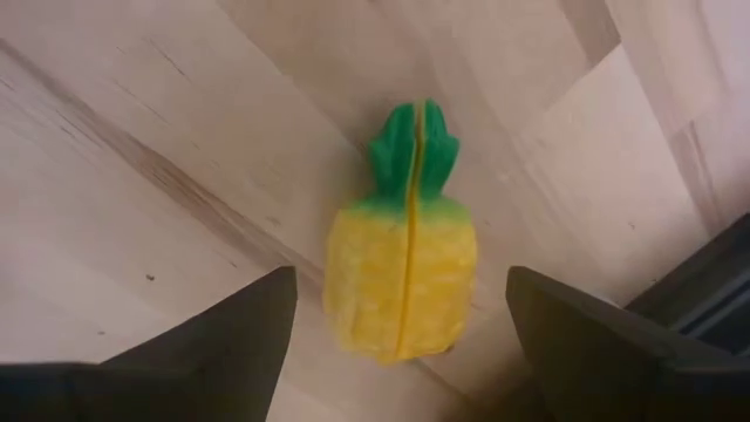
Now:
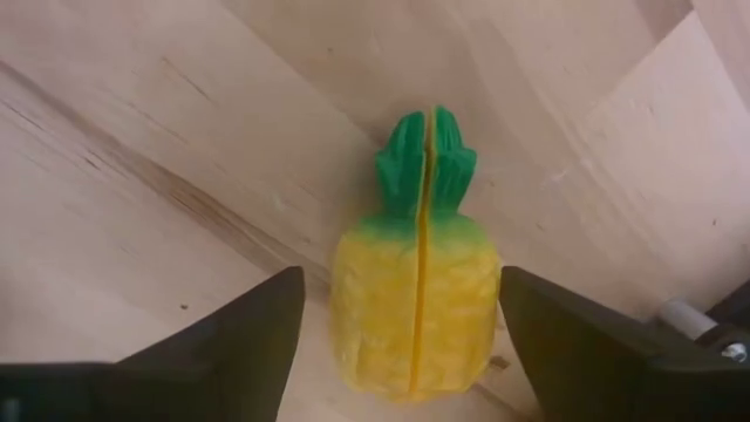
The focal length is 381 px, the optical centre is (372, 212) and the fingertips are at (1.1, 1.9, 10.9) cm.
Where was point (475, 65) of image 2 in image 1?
[436, 72]
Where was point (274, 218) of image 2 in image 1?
[246, 198]
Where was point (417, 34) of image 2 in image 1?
[387, 40]
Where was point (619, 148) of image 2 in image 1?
[556, 156]
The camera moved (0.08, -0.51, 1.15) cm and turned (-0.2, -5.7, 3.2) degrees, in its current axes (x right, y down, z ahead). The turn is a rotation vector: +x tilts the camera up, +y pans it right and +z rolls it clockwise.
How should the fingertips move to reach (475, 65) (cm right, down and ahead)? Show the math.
Same point in image 1: (436, 72)
Lens distortion: small
Without the rotation = (436, 72) rotated by (0.2, 5.7, -3.2) degrees = (468, 63)
Parallax in x = 468 - 475 = -7 px, too small to triangulate
Depth by eye ≈ 11.3 cm
Right of the camera = (x - centre x) · depth / focal length = (475 - 372) · 11.3 / 381 = 3.1 cm
Down from the camera = (y - centre y) · depth / focal length = (65 - 212) · 11.3 / 381 = -4.4 cm
Offset = (right, down, depth) - fingertips = (3.1, -4.4, 11.3) - (1.1, 1.9, 10.9) = (2.0, -6.3, 0.4) cm
Between the fingers? no
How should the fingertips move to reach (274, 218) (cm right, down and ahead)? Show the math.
Same point in image 1: (246, 198)
Lens distortion: small
Without the rotation = (246, 198) rotated by (0.2, 5.7, -3.2) degrees = (286, 203)
Parallax in y = 203 - 218 = -15 px
Pixels from centre = 203 - 212 = -9 px
Depth = (focal length · move down - pixels from centre · move ahead) / parallax = (381 · (-0.51) - (-9) · 1.15) / (-15) = (-194.31 - (-10.35)) / (-15) = -183.96 / (-15) = 12.3 cm
Right of the camera = (x - centre x) · depth / focal length = (274 - 372) · 12.3 / 381 = -3.2 cm
Down from the camera = (y - centre y) · depth / focal length = (218 - 212) · 12.3 / 381 = 0.2 cm
Offset = (right, down, depth) - fingertips = (-3.2, 0.2, 12.3) - (1.1, 1.9, 10.9) = (-4.3, -1.7, 1.4) cm
Between the fingers? no
